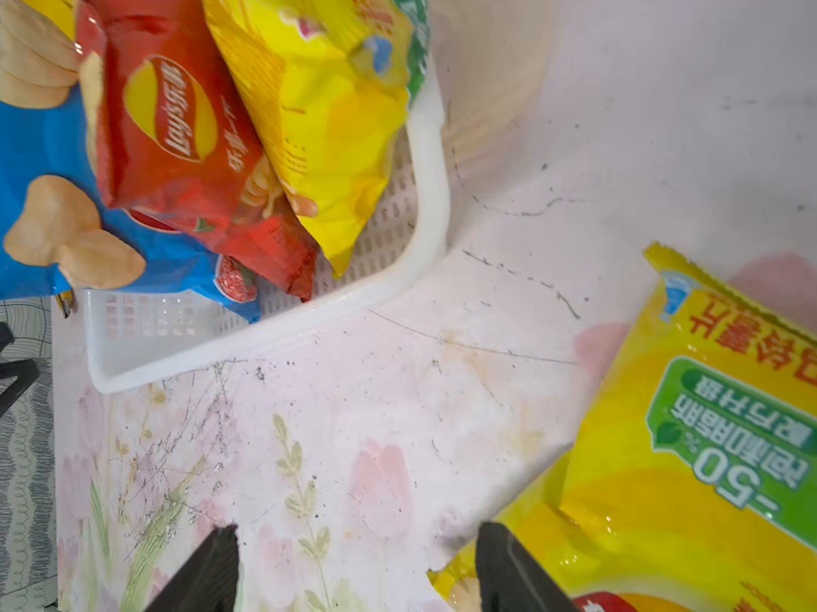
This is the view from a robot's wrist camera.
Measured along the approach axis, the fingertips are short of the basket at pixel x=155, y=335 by 27 centimetres.
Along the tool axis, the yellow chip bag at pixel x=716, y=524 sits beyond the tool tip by 3 centimetres.
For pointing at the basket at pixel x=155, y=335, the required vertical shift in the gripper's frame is down.
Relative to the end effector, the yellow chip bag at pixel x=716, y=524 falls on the right.
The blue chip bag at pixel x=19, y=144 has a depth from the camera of 20 centimetres.
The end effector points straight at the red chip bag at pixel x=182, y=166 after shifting 7 centimetres left and 7 centimetres up.
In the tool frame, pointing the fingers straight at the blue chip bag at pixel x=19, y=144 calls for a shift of 18 centimetres left and 8 centimetres up.
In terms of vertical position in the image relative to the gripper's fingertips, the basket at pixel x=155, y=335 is further up.
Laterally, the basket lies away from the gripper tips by 20 centimetres left.
